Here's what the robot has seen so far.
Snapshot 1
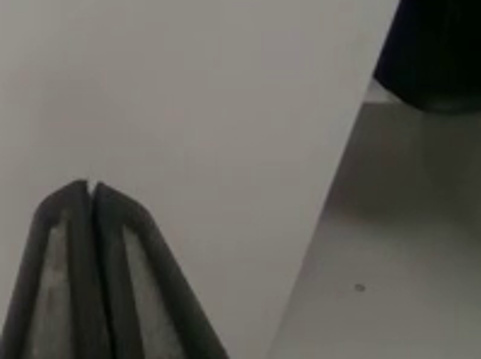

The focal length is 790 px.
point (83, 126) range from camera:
0.43 m.
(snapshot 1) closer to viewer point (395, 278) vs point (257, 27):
Point (257, 27).
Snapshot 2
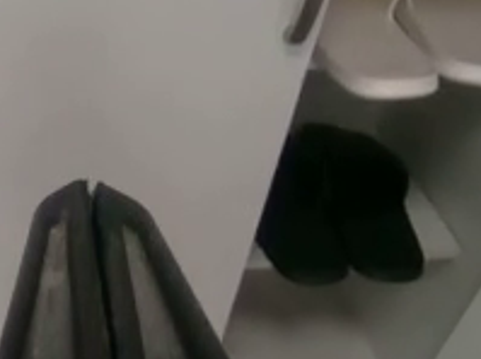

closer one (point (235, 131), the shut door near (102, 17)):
The shut door near (102, 17).
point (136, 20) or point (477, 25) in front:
Point (136, 20).
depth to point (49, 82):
0.49 m.
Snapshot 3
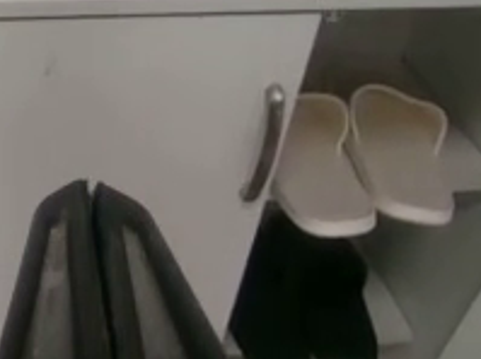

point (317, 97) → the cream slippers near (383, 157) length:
0.08 m.
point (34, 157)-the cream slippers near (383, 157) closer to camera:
Point (34, 157).
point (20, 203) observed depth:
0.54 m.
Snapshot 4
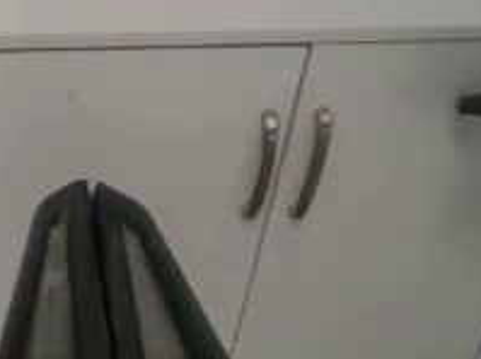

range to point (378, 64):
0.64 m.
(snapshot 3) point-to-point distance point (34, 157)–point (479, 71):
0.50 m.
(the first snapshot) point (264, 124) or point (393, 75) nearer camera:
Point (264, 124).
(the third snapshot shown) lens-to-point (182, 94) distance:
0.54 m.
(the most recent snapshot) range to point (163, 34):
0.56 m.
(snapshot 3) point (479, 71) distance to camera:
0.86 m.
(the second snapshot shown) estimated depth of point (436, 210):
0.92 m.
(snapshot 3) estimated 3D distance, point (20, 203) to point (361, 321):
0.52 m.
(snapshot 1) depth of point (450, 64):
0.61 m.
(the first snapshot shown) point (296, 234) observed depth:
0.55 m.
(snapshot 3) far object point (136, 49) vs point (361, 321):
Point (361, 321).
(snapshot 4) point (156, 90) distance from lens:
0.58 m.
